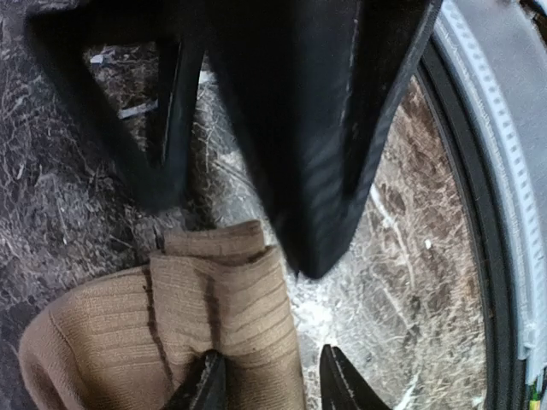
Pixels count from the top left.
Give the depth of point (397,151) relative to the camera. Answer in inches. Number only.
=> 6
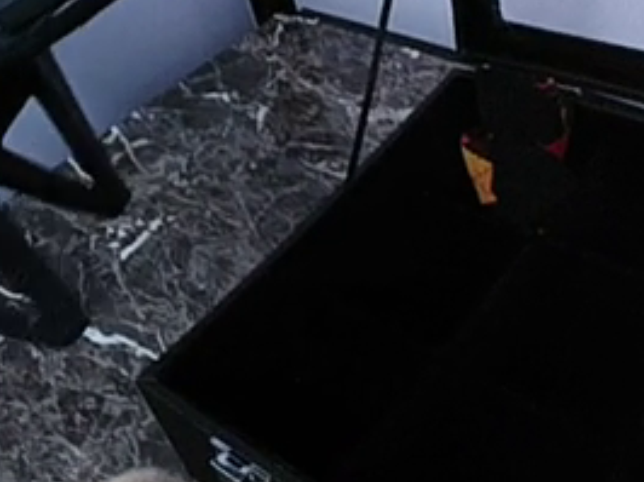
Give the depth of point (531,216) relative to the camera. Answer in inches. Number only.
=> 15
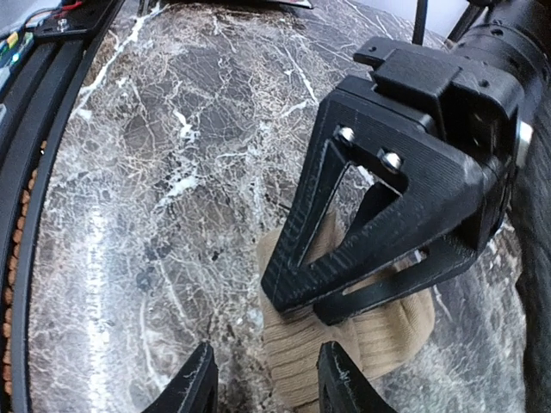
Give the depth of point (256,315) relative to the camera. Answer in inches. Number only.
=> 5
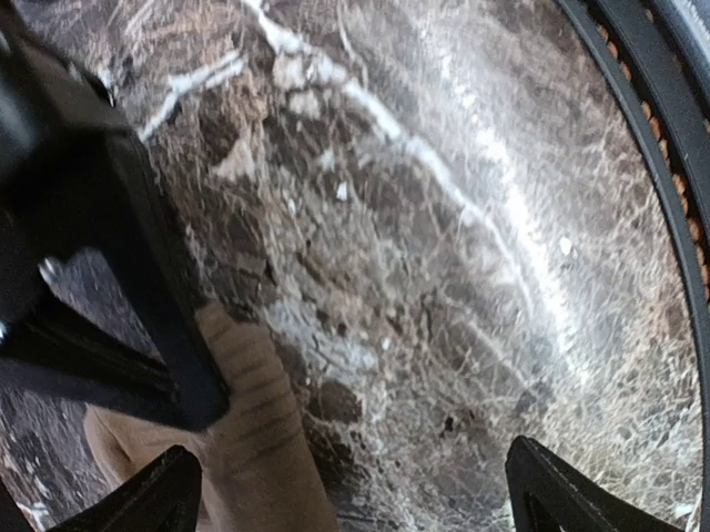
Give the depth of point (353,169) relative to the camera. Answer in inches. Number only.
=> 4
